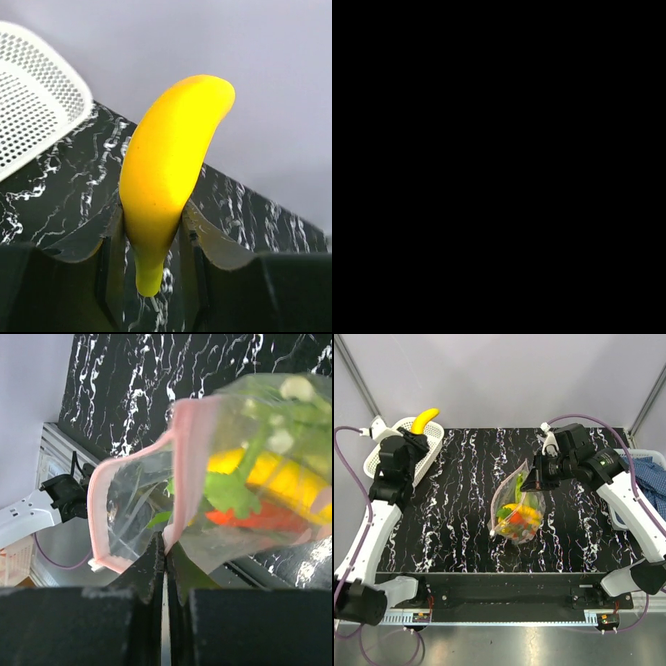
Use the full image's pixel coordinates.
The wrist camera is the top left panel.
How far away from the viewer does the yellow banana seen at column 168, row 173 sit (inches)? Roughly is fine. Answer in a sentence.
The yellow banana seen at column 168, row 173 is at a depth of 4 in.
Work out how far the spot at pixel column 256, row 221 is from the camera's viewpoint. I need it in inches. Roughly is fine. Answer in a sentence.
Looking through the camera, the spot at pixel column 256, row 221 is about 31 in away.
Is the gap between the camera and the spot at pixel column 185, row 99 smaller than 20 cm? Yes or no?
yes
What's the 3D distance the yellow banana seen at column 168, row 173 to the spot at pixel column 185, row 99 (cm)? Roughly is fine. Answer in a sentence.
Measured point to point, the yellow banana seen at column 168, row 173 and the spot at pixel column 185, row 99 are 3 cm apart.
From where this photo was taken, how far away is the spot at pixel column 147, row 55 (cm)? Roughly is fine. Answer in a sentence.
The distance between the lens and the spot at pixel column 147, row 55 is 55 cm.
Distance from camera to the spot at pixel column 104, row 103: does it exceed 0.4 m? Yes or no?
yes
